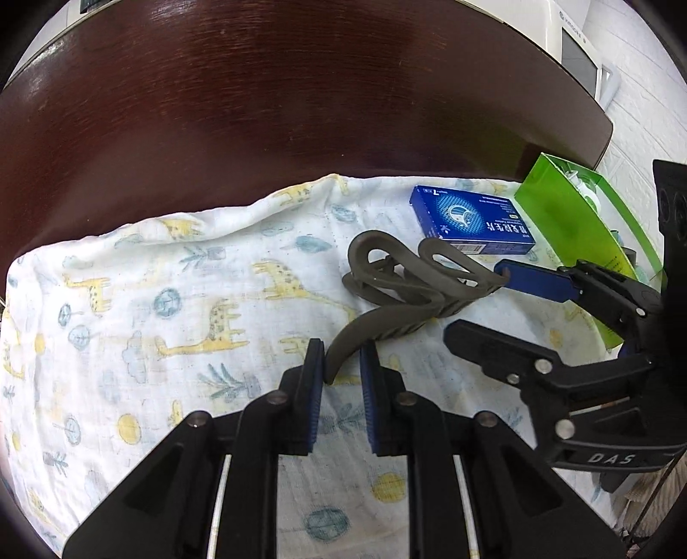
pixel (366, 183) camera depth: 177 millimetres.
sensor-to-pixel (428, 176) distance: 200 millimetres.
distance from camera to pixel (505, 137): 182 millimetres.
depth of pixel (378, 481): 98 millimetres.
depth reading for pixel (469, 442): 58 millimetres.
